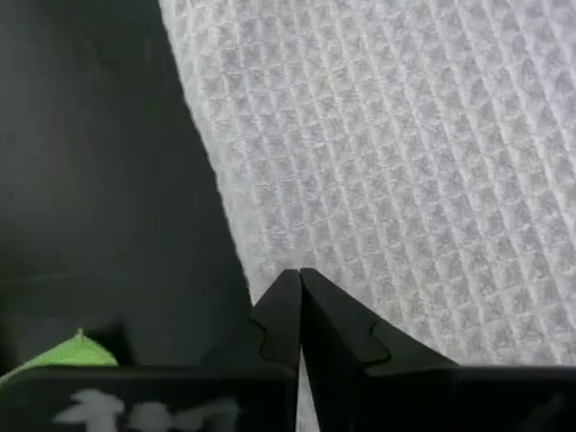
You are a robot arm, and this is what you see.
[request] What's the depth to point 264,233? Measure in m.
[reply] Roughly 0.131 m.
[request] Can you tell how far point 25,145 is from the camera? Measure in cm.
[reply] The depth is 15.9 cm.
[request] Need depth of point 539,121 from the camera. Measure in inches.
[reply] It's roughly 4.7 in from the lens.
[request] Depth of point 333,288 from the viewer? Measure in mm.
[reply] 91 mm from the camera.
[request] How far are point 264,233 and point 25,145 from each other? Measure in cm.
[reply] Somewhere around 11.5 cm.
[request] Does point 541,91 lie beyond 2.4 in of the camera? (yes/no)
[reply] yes
